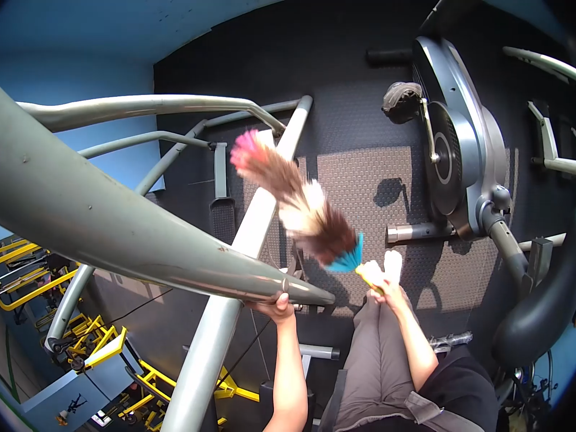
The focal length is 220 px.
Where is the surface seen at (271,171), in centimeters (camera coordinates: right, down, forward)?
(-3.1, -8.2, 40.4)

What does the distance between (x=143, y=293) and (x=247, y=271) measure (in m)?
2.086

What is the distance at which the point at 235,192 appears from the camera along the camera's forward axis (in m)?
1.141

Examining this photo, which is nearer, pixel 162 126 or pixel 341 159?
pixel 341 159

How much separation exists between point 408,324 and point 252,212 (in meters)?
0.404

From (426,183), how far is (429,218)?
15.3 centimetres

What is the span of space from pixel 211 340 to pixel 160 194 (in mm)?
1326

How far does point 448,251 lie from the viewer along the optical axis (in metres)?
0.849

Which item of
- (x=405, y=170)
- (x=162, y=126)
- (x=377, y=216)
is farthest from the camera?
(x=162, y=126)

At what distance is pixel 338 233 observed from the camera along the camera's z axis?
407 millimetres

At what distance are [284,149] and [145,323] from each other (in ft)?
8.649

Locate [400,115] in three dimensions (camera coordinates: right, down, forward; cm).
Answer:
(31.9, -27.8, 51.8)

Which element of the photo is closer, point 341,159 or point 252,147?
point 252,147

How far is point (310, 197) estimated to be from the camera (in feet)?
1.380

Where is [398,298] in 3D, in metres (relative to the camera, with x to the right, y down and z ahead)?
(0.240, 0.179, 0.414)

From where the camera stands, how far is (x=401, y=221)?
89.3 centimetres

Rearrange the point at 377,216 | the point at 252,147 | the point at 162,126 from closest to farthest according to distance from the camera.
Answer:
the point at 252,147
the point at 377,216
the point at 162,126

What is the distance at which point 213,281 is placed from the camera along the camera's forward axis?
15.7cm

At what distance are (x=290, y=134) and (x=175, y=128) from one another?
1.032 metres

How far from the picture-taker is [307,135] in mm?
935

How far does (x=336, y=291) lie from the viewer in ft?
3.536

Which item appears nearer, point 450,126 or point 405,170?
point 450,126

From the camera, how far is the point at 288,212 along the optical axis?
0.416 meters
